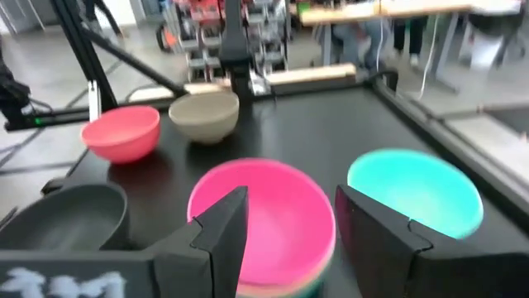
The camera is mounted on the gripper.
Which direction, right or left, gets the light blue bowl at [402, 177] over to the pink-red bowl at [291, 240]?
left
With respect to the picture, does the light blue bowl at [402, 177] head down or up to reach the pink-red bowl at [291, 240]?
down
